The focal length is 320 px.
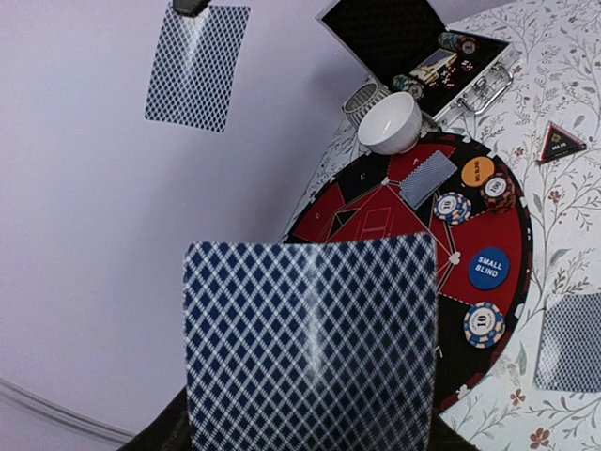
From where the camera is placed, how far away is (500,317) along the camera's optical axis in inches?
9.85

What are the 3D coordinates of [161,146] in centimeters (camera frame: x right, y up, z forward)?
(-25.5, 14.0, 55.1)

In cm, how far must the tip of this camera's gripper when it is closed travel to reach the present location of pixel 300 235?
53.4

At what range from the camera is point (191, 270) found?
6.4 centimetres

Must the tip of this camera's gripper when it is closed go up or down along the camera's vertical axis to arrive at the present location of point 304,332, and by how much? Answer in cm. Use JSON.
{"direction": "up", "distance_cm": 3.0}

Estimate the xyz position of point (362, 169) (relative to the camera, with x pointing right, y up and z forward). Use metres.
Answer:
(0.122, 0.096, 0.584)

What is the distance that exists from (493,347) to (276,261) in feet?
0.965

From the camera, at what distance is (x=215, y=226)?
24.10 inches

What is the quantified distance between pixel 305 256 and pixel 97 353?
0.616m

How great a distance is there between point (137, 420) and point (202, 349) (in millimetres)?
673

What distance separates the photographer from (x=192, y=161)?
0.584 metres

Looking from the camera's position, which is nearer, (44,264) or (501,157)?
(501,157)

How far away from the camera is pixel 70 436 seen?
403 mm

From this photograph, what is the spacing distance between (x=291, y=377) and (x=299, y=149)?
26.61 inches

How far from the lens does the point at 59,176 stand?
1.490 ft

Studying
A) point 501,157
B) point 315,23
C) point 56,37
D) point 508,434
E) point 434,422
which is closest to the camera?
point 434,422

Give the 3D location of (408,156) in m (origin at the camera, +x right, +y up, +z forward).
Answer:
(0.184, 0.107, 0.501)

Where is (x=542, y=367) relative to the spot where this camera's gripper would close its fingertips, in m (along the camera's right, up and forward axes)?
(0.216, -0.078, 0.112)

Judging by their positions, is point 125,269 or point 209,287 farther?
point 125,269

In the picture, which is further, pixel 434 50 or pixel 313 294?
pixel 434 50

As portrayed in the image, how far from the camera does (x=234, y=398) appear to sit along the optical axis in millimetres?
61

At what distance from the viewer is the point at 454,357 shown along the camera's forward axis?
28.0 cm

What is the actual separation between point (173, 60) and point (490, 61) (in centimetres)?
48.4

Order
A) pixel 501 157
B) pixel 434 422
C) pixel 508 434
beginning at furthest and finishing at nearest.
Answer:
pixel 501 157
pixel 508 434
pixel 434 422

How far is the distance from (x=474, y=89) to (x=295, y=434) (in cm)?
52.8

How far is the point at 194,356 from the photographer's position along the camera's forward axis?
0.062 m

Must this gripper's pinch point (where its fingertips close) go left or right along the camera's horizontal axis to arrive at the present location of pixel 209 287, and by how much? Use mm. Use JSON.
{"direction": "left", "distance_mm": 18}
